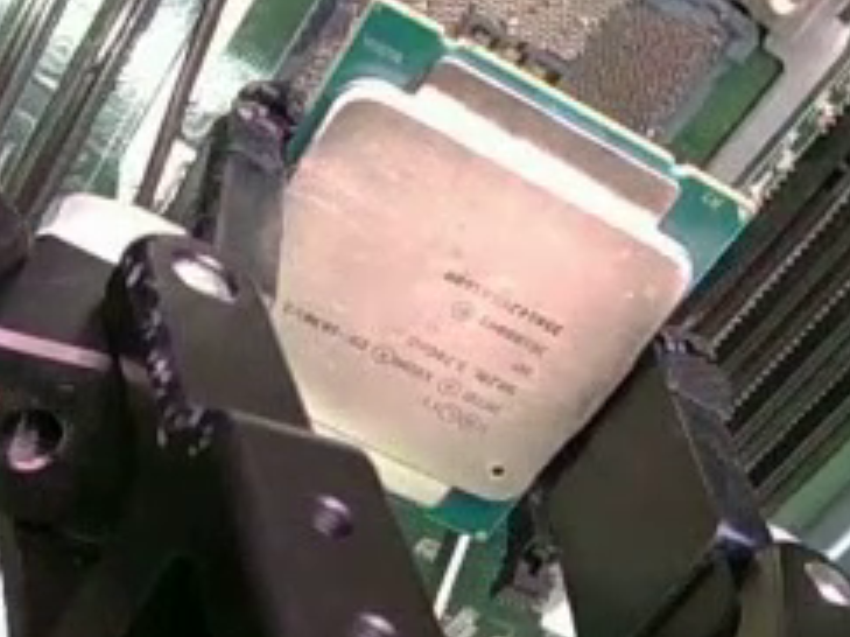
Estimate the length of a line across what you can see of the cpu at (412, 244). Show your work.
Real span ≈ 4.4 cm
Endpoints: (291, 166), (620, 379)
Span in the image = √((620 − 291)² + (379 − 166)²) = 392 px
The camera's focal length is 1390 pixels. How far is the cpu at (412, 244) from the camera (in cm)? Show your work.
Depth = focal length × real span / span in the image = 1390 × 4.4 / 392 = 15.6 cm
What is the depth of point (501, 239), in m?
0.14
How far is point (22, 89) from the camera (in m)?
0.19
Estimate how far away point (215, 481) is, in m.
0.09
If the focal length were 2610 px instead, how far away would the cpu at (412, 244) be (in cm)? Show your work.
Depth = focal length × real span / span in the image = 2610 × 4.4 / 392 = 29.3 cm
